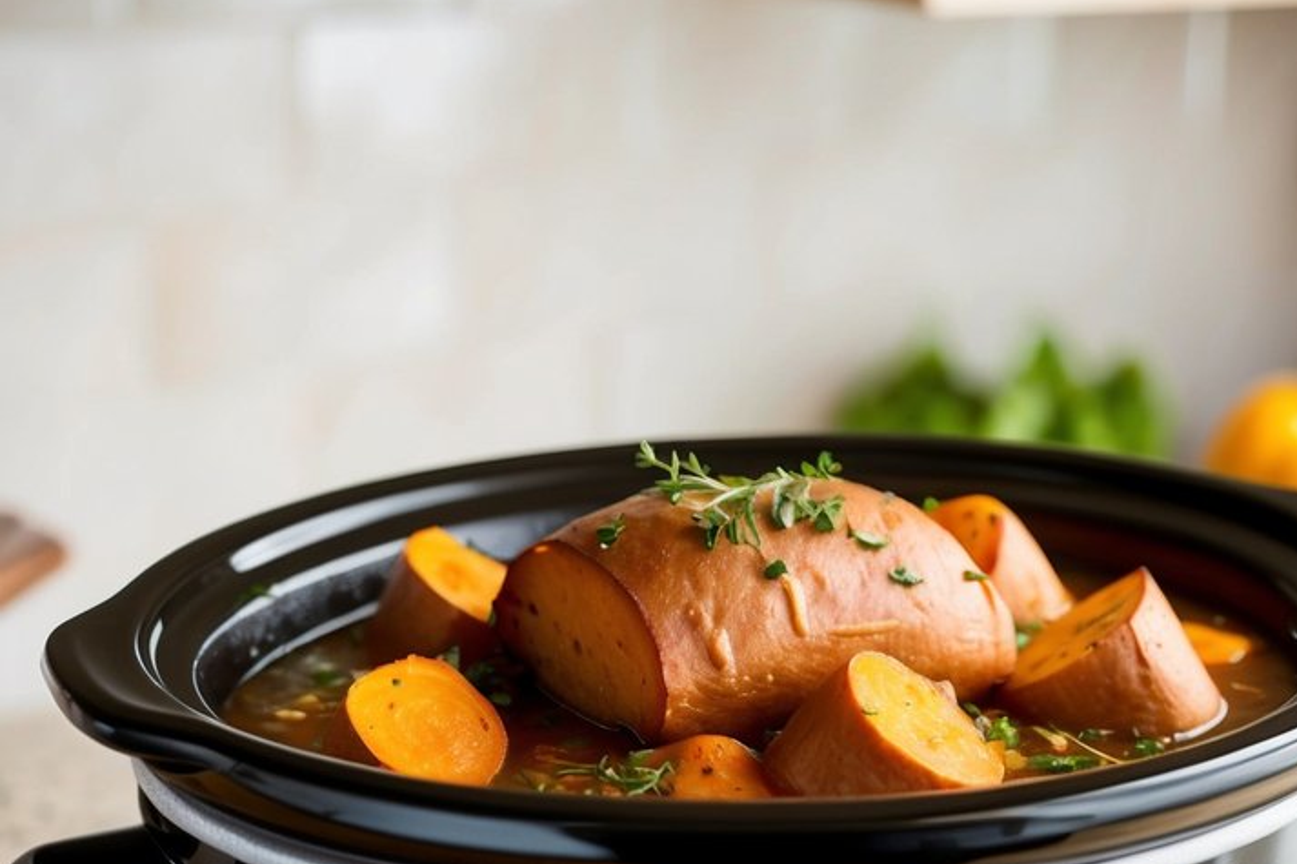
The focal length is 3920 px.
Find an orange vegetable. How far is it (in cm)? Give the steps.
Pixel: (744, 613)
Opposite edges: (501, 621), (1001, 599)
Apparent size = √((1001 − 501)² + (621 − 599)²) = 500 px
Real size ≈ 12.0 cm
Depth = focal length × real size ÷ apparent size = 3920 × 12.0 ÷ 500 = 94.1 cm
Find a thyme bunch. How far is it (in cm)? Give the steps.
Pixel: (746, 495)
Opposite edges: (639, 468), (841, 506)
Apparent size = √((841 − 639)² + (506 − 468)²) = 206 px
Real size ≈ 5.0 cm
Depth = focal length × real size ÷ apparent size = 3920 × 5.0 ÷ 206 = 95.1 cm
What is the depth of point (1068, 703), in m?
0.956
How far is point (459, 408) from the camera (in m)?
1.655
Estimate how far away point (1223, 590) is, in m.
1.044
